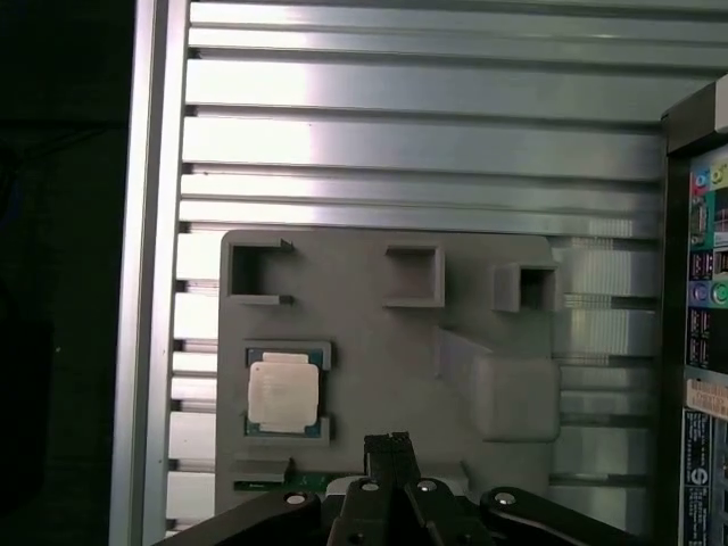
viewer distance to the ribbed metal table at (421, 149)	30.4 centimeters
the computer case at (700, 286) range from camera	27.3 centimeters
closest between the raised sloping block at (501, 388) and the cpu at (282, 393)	the raised sloping block
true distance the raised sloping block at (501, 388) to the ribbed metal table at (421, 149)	19.4 centimeters
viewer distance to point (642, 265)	30.2 centimeters
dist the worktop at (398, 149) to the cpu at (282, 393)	17.6 centimeters
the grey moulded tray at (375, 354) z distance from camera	29.5 centimeters
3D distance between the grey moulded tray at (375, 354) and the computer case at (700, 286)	20.4 centimeters
